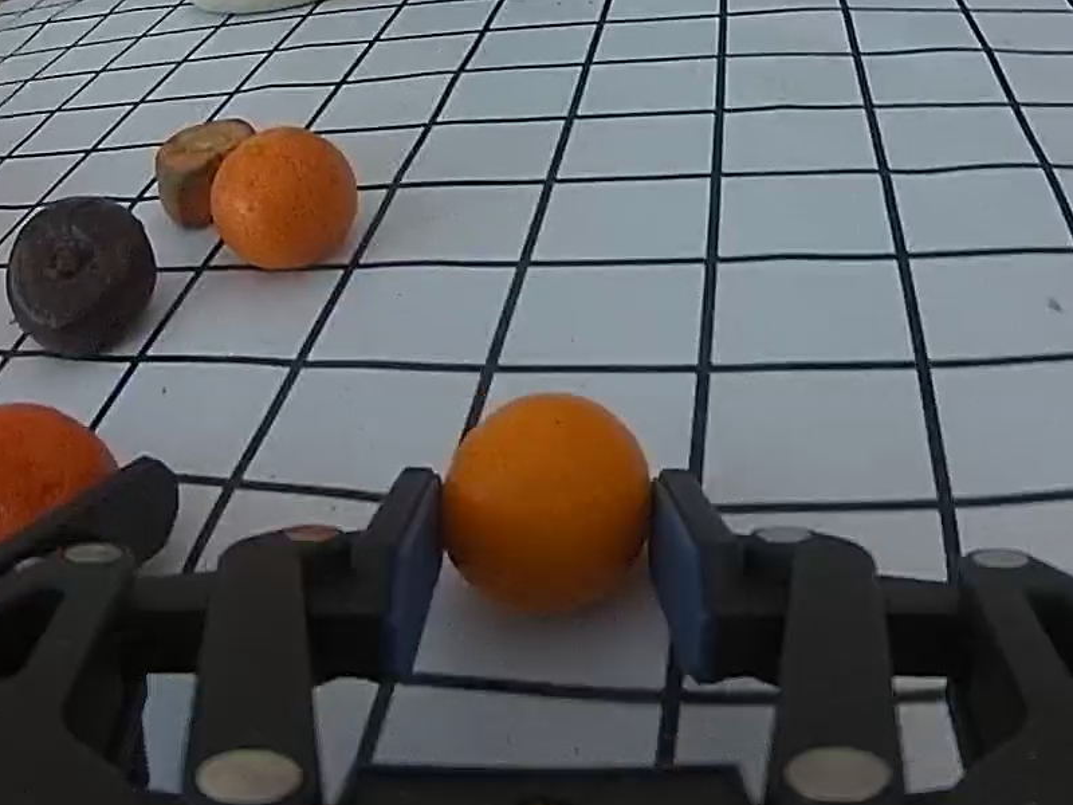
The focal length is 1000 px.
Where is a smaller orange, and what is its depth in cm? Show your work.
Pixel: (285, 188)
Opposite edges: (211, 198), (357, 198)
Span in pixels = 357 − 211 = 146 px
Actual span ≈ 3.9 cm
Depth = focal length × actual span / span in pixels = 1000 × 3.9 / 146 = 26.7 cm
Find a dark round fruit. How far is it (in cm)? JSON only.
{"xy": [83, 255], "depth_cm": 24.2}
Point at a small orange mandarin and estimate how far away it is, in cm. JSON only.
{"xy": [2, 467], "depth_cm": 16.1}
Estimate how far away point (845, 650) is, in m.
0.07
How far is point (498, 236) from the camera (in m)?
0.27
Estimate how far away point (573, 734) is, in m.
0.14
